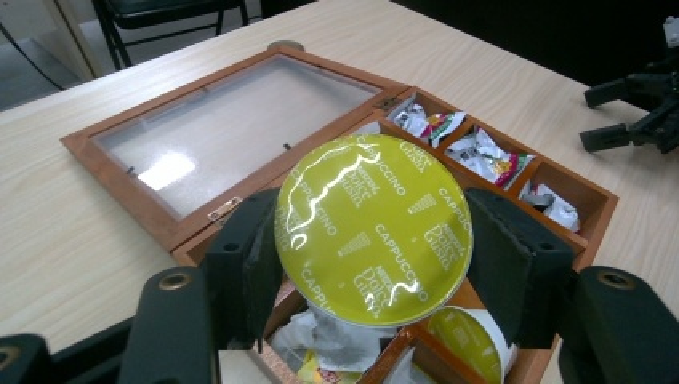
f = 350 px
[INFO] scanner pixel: No scanner in view.
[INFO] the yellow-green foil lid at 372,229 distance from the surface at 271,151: 9.6 inches.
